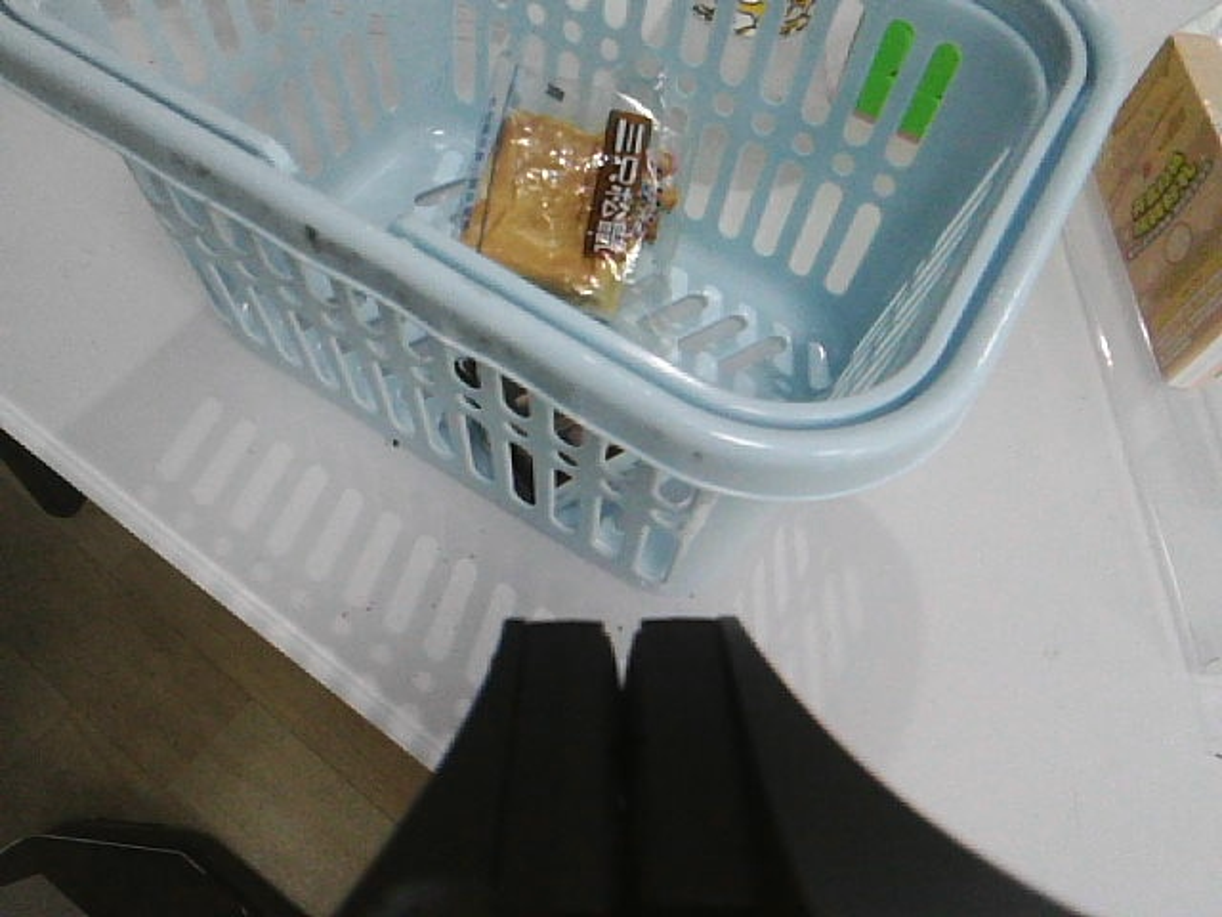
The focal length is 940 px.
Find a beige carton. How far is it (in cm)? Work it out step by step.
Pixel: (1159, 176)
Endpoints: (1158, 54), (1158, 362)
Size in pixels = 362 - 54 = 308 px
True size ≈ 15.5 cm
Depth = focal length * true size / size in pixels = 940 * 15.5 / 308 = 47.3 cm
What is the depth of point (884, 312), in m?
0.39
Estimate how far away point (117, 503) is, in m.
0.39
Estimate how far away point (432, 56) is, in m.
0.46
